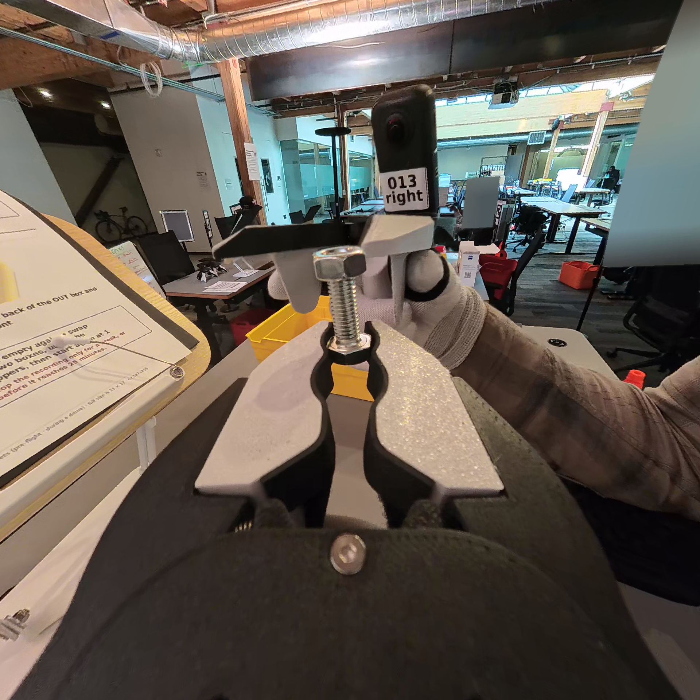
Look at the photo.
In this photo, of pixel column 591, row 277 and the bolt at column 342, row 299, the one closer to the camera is the bolt at column 342, row 299.
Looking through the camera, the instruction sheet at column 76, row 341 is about 0.8 ft away.
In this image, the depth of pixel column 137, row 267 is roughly 4.8 ft.
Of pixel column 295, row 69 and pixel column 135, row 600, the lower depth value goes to pixel column 135, row 600.
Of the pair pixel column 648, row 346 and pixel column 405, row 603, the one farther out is pixel column 648, row 346.
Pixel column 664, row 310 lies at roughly 6.7 ft from the camera.
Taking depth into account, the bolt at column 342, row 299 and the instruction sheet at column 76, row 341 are 0.9 ft apart.
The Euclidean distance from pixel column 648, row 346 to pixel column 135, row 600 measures 12.4 ft.
